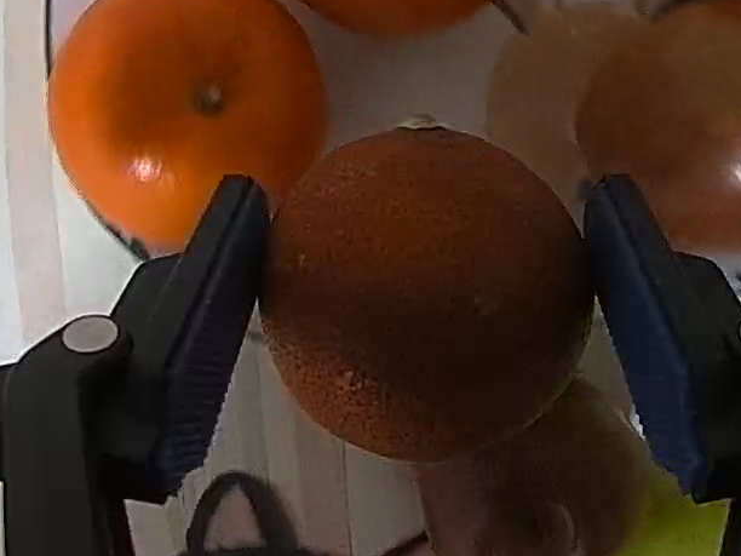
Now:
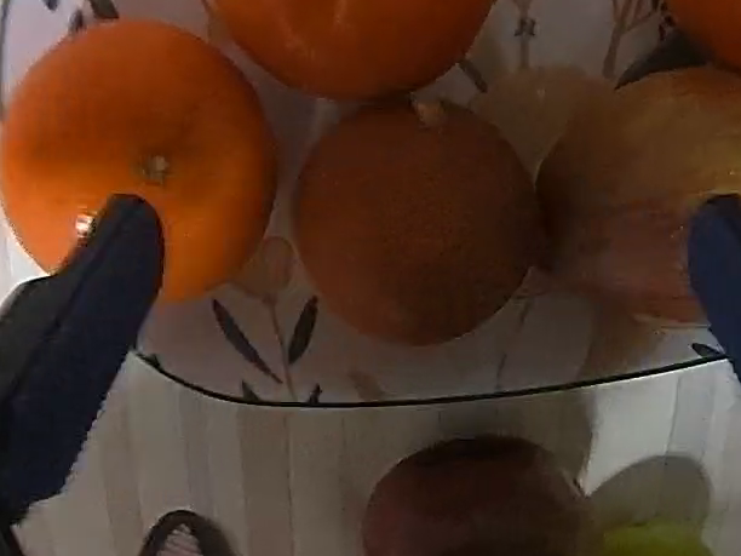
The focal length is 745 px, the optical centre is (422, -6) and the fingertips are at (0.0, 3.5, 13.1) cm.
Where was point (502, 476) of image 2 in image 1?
[554, 413]
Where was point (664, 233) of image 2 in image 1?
[707, 156]
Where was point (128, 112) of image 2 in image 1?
[181, 51]
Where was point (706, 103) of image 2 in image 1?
[740, 32]
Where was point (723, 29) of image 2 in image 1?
out of view
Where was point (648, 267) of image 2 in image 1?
[691, 190]
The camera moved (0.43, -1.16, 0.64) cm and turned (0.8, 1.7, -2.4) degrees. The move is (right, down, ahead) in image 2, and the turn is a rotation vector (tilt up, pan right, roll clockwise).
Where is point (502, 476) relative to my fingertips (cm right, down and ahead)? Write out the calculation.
Match in image 1: (554, 413)
Lens distortion: too large to triangulate
Depth by eye ≈ 16.2 cm
Right of the camera ≈ 2.1 cm
Down from the camera ≈ 12.4 cm
Offset = (right, down, depth) - fingertips = (2.1, 12.4, 16.2) - (0.0, 3.5, 13.1) = (2.1, 8.9, 3.1) cm
If I closed now, would that point be between the fingertips? no
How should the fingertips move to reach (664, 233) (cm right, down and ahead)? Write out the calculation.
Match in image 1: (707, 156)
Lens distortion: too large to triangulate
Depth by eye ≈ 14.4 cm
Right of the camera ≈ 5.0 cm
Down from the camera ≈ 5.0 cm
Offset = (right, down, depth) - fingertips = (5.0, 5.0, 14.4) - (0.0, 3.5, 13.1) = (5.0, 1.5, 1.3) cm
If I closed now, would that point be between the fingertips? no
